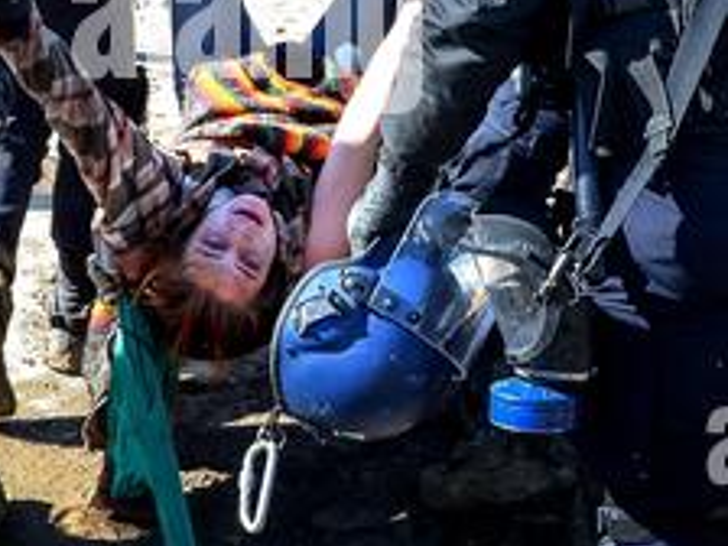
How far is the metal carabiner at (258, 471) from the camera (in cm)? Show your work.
Endpoints: (271, 420), (248, 536)
Real size ≈ 21.2 cm
Size in the image = √((271 − 248)² + (536 − 420)²) = 118 px
Focal length ≈ 1680 px
Depth = focal length × real size ÷ size in the image = 1680 × 21.2 ÷ 118 = 301.8 cm
